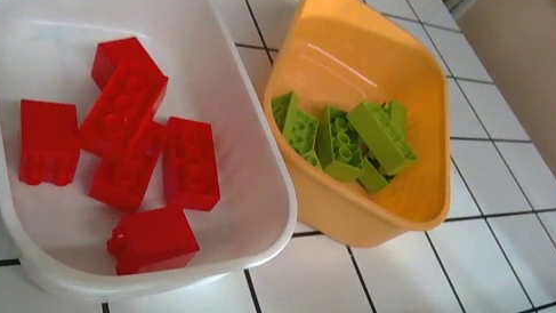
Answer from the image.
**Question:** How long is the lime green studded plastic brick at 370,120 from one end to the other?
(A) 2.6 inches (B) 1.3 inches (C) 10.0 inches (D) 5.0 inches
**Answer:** A

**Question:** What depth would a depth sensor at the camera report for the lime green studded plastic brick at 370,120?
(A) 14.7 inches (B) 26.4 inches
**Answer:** A

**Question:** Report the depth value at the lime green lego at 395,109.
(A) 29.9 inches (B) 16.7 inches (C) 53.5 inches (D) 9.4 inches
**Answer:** B

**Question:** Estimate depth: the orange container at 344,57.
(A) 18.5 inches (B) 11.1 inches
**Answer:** A

